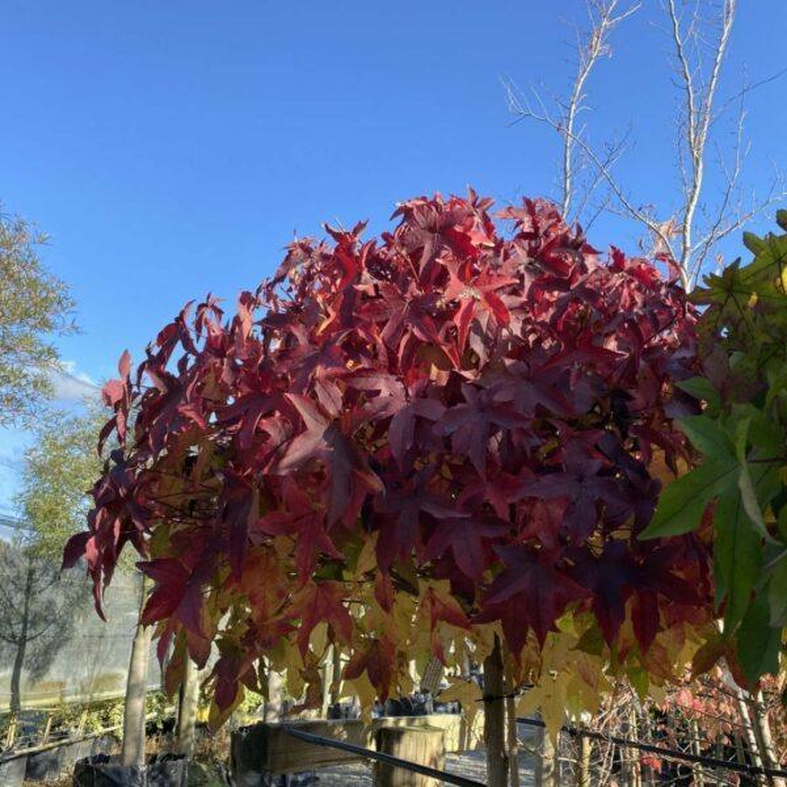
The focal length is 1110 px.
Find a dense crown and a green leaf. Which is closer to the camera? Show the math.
Dense crown: pixel (407, 454), depth ~ 148.6 cm
Green leaf: pixel (735, 558), depth ~ 129.4 cm
Compare the depths: 129.4 < 148.6
Answer: green leaf
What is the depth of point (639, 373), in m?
1.634
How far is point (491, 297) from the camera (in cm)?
159.7
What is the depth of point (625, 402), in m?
1.624
